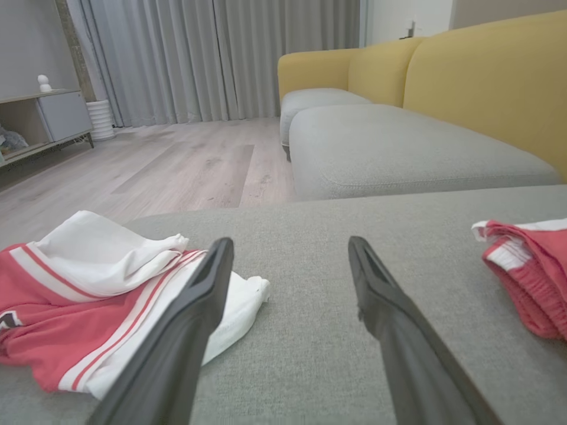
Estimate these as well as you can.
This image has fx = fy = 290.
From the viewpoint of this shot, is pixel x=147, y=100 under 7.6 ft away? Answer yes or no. no
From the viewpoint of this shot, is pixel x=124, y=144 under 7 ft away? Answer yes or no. no
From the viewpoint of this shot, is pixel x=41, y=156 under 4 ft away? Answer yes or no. no
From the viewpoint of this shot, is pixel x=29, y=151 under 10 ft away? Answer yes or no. yes
